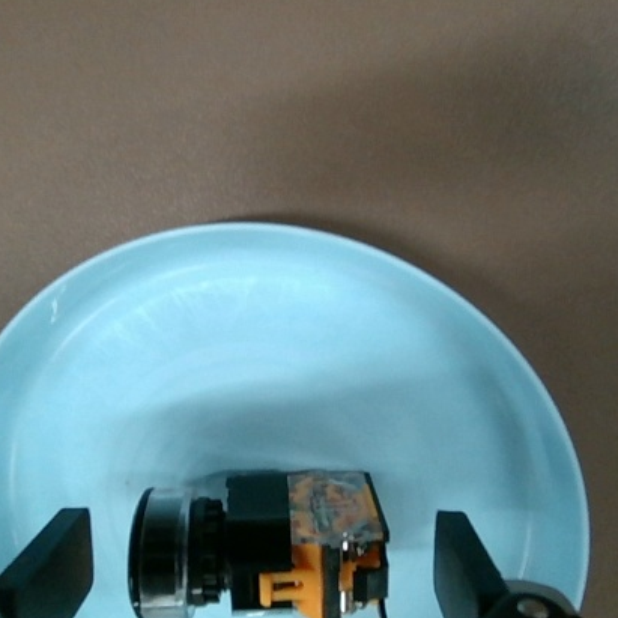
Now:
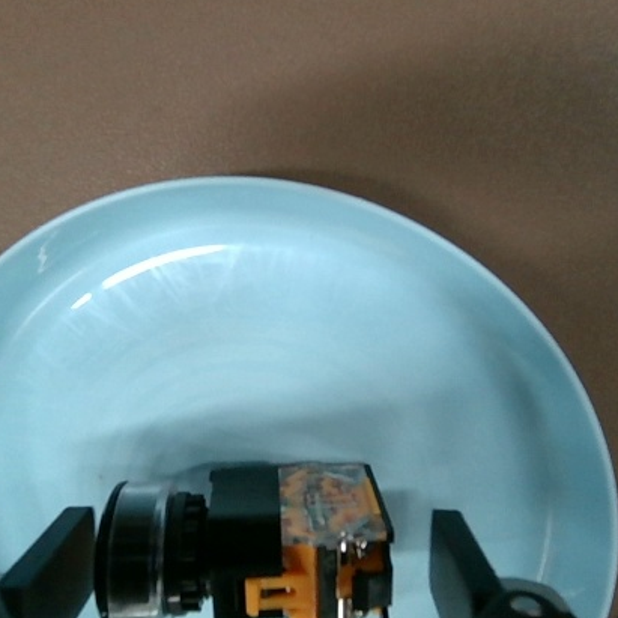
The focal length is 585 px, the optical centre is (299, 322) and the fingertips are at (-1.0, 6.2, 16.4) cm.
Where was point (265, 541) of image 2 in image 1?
[276, 540]
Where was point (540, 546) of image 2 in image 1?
[522, 542]
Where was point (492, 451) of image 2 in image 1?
[476, 456]
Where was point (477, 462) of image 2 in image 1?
[463, 465]
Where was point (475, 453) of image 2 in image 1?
[461, 457]
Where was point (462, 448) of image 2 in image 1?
[448, 450]
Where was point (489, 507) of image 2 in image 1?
[475, 506]
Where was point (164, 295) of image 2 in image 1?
[186, 321]
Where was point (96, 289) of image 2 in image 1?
[125, 316]
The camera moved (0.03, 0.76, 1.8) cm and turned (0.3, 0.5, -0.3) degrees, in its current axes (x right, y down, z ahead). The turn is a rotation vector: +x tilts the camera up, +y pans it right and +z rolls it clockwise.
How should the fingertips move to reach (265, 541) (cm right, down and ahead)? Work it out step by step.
Same point in image 1: (276, 540)
Lens distortion: small
Without the rotation = (276, 540) rotated by (-0.3, -0.5, 0.3) degrees = (270, 543)
Shift in x = 270 - 265 = 5 px, too small to triangulate
Depth by eye ≈ 12.9 cm
Right of the camera = (x - centre x) · depth / focal length = (265 - 299) · 12.9 / 585 = -0.7 cm
Down from the camera = (y - centre y) · depth / focal length = (541 - 322) · 12.9 / 585 = 4.8 cm
Offset = (right, down, depth) - fingertips = (-0.7, 4.8, 12.9) - (-1.0, 6.2, 16.4) = (0.3, -1.4, -3.5) cm
Would the fingertips close on that exact spot? maybe
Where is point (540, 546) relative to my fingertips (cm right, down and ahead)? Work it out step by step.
Same point in image 1: (522, 542)
Lens distortion: small
Without the rotation = (522, 542) rotated by (-0.3, -0.5, 0.3) degrees = (515, 546)
Shift in x = 515 - 540 = -25 px
Pixels from centre = 515 - 299 = 216 px
Depth = (focal length · move right - pixels from centre · move ahead) / shift = (585 · 0.03 - 216 · 1.8) / (-25) = (17.55 - 388.8) / (-25) = -371.25 / (-25) = 14.8 cm
Right of the camera = (x - centre x) · depth / focal length = (540 - 299) · 14.8 / 585 = 6.1 cm
Down from the camera = (y - centre y) · depth / focal length = (546 - 322) · 14.8 / 585 = 5.7 cm
Offset = (right, down, depth) - fingertips = (6.1, 5.7, 14.8) - (-1.0, 6.2, 16.4) = (7.1, -0.5, -1.6) cm
Would the fingertips close on that exact spot? no
